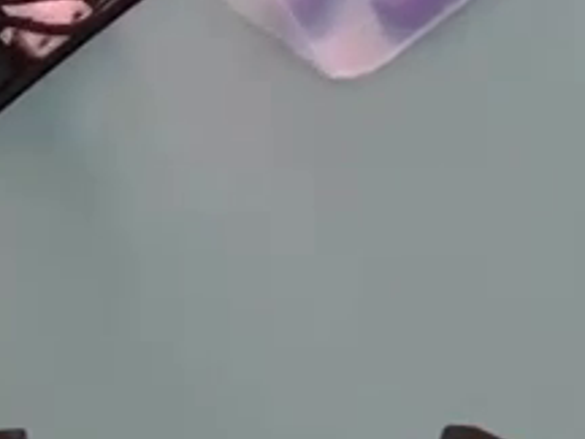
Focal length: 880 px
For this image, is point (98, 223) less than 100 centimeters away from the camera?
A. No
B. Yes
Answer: B
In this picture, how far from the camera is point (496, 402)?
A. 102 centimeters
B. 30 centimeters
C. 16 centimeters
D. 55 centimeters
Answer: B
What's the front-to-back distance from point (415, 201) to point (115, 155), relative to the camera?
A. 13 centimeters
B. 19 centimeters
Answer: A
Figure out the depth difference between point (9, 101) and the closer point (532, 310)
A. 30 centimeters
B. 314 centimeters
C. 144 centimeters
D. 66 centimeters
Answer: A
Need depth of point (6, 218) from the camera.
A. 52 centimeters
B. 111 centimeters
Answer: A
